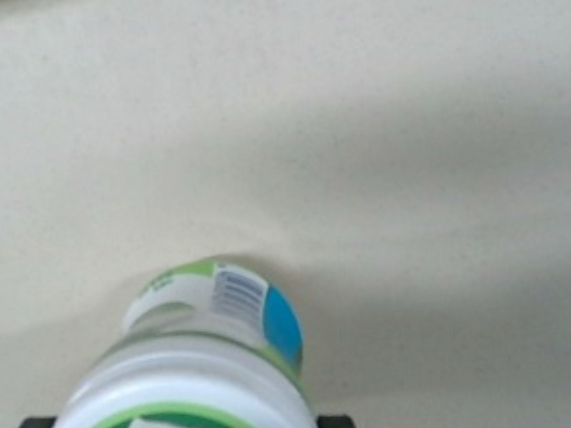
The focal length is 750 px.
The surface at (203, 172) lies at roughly 22 centimetres from the camera.
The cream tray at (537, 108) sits 21 centimetres from the camera.
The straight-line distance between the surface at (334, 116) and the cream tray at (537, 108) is 6 centimetres.
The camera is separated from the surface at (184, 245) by 22 centimetres.
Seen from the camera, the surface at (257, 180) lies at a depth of 22 centimetres.
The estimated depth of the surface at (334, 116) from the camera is 21 centimetres.
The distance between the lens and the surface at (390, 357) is 23 centimetres.
